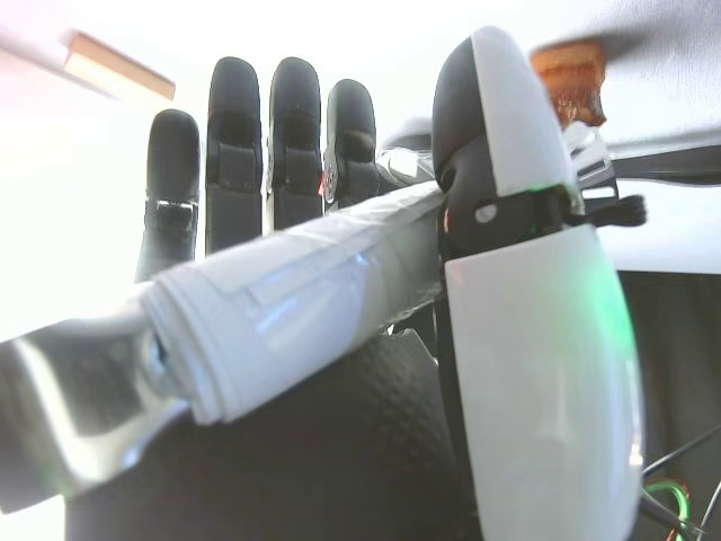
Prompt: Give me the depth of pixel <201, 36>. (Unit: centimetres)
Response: about 19.4 cm

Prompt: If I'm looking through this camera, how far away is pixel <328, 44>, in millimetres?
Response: about 186 mm

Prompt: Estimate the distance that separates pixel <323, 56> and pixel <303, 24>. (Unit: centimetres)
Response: about 2.2 cm

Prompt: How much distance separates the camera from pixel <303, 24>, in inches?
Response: about 6.9 in

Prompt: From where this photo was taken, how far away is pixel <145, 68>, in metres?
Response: about 0.227 m

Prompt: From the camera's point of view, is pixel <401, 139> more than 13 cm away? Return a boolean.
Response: true

